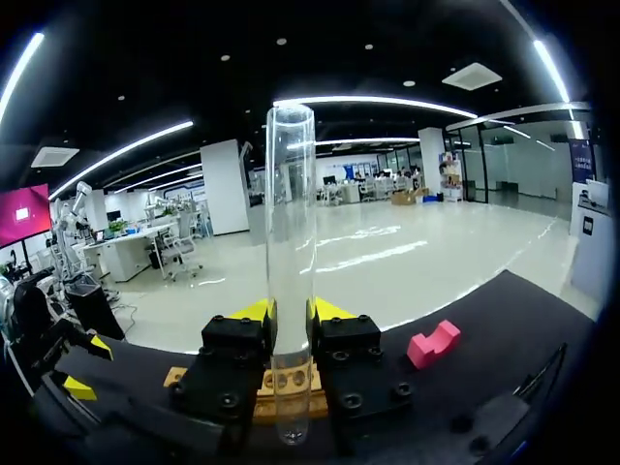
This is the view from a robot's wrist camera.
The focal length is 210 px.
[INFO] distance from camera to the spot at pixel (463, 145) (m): 3.87
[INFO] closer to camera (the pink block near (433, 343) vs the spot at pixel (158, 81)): pink block near (433, 343)
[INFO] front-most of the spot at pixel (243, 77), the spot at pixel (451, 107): spot at pixel (243, 77)
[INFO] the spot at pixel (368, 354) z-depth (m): 0.07
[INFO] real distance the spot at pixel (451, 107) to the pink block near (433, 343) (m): 5.40
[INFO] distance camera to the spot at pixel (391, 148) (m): 5.21
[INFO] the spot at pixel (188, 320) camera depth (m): 1.60
